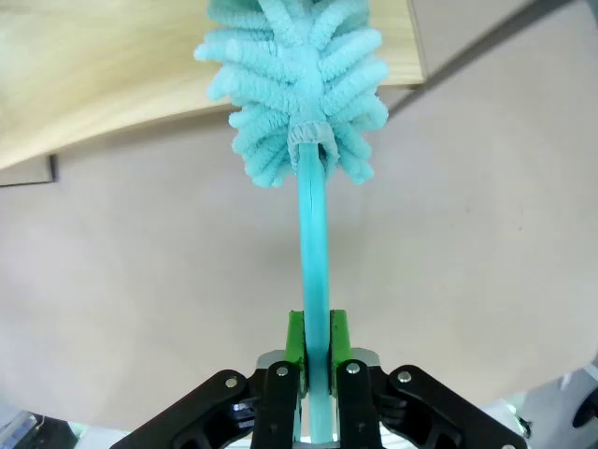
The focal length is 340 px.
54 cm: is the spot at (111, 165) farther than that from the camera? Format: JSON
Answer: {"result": false}
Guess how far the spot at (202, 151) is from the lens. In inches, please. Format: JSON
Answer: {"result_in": 13.5}
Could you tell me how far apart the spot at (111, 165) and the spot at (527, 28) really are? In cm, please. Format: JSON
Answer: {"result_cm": 54.2}
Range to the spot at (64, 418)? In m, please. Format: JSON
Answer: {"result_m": 0.425}
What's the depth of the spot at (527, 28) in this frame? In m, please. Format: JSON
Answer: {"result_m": 0.299}
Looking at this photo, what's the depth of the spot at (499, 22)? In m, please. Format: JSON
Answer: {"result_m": 0.300}
